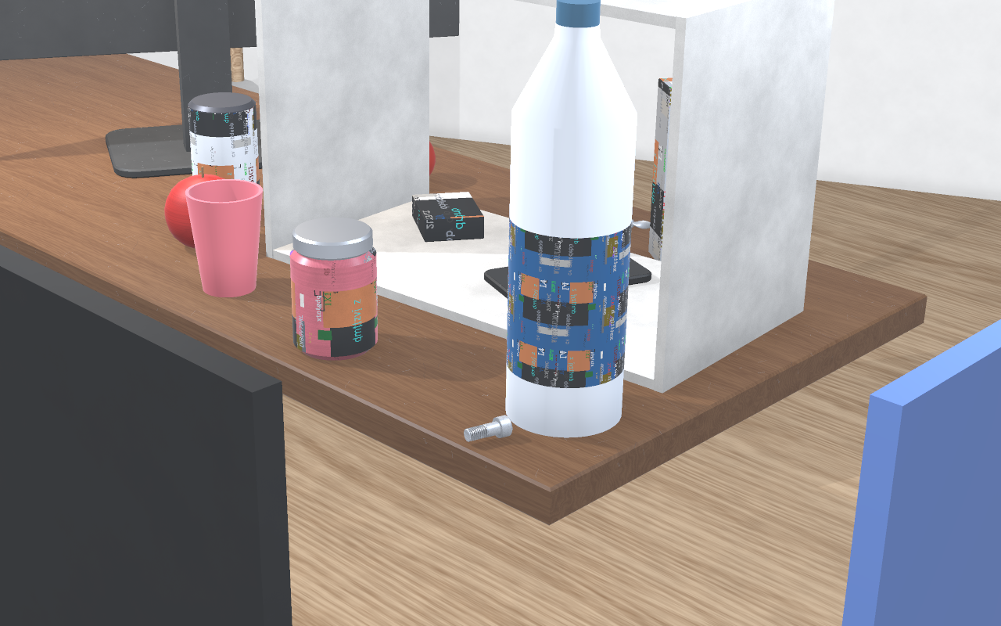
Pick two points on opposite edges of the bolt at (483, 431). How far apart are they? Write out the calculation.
True size ≈ 3.6 cm
Edge pixels: (465, 436), (512, 424)
Size in pixels = √((512 - 465)² + (436 - 424)²) = 49 px
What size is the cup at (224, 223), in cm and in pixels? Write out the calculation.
True size ≈ 10.7 cm
Edge pixels: (224, 179), (224, 296)
Size in pixels = 296 - 179 = 117 px
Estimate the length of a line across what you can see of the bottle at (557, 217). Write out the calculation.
True size ≈ 8.6 cm
Edge pixels: (509, 216), (631, 220)
Size in pixels = √((631 - 509)² + (220 - 216)²) = 122 px
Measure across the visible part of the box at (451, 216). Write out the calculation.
True size ≈ 6.9 cm
Edge pixels: (414, 218), (482, 215)
Size in pixels = √((482 - 414)² + (218 - 215)²) = 68 px
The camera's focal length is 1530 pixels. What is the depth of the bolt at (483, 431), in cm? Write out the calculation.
Depth = focal length · true size / size in pixels = 1530 · 3.6 / 49 = 112.4 cm
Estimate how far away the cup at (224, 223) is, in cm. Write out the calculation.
Depth = focal length · true size / size in pixels = 1530 · 10.7 / 117 = 139.9 cm
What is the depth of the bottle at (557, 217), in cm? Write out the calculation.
Depth = focal length · true size / size in pixels = 1530 · 8.6 / 122 = 107.9 cm
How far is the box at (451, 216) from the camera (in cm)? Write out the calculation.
Depth = focal length · true size / size in pixels = 1530 · 6.9 / 68 = 155.2 cm
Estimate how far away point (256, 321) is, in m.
1.31
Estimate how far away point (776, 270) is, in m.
1.29
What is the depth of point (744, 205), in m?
1.22
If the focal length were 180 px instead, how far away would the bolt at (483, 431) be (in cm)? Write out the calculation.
Depth = focal length · true size / size in pixels = 180 · 3.6 / 49 = 13.2 cm
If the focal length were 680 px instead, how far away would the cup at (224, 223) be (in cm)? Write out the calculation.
Depth = focal length · true size / size in pixels = 680 · 10.7 / 117 = 62.2 cm
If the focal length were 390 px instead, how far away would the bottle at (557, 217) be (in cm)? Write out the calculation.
Depth = focal length · true size / size in pixels = 390 · 8.6 / 122 = 27.5 cm
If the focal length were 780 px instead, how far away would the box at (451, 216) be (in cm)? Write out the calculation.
Depth = focal length · true size / size in pixels = 780 · 6.9 / 68 = 79.1 cm
